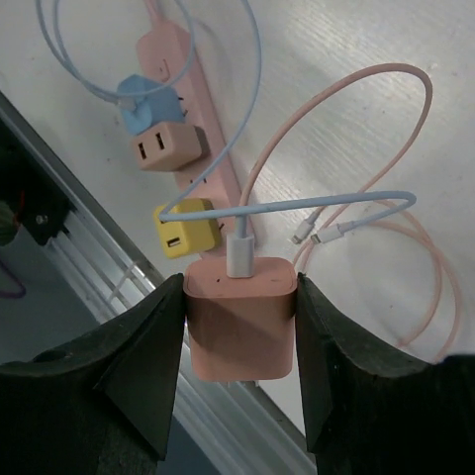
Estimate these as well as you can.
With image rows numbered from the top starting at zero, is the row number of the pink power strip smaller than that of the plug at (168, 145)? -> Yes.
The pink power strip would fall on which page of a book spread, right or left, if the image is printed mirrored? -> Right.
